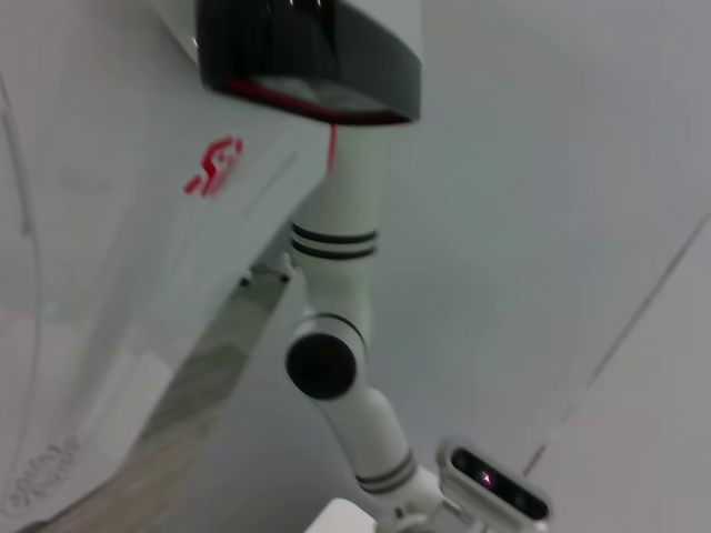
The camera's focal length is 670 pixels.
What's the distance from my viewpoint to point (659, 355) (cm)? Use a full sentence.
Point (659, 355) appears at a camera distance of 79.8 centimeters.
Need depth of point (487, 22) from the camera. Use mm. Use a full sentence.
The range from the camera to point (487, 22) is 802 millimeters.
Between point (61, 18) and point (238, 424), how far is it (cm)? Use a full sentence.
distance from point (238, 424) to point (61, 18) is roughly 86.2 centimeters
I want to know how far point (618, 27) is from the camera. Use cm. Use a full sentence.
The z-distance from the camera to point (618, 27) is 76.0 centimeters.
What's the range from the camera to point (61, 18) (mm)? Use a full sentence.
From the viewpoint of this photo, point (61, 18) is 188 millimeters away.
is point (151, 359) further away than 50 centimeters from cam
No
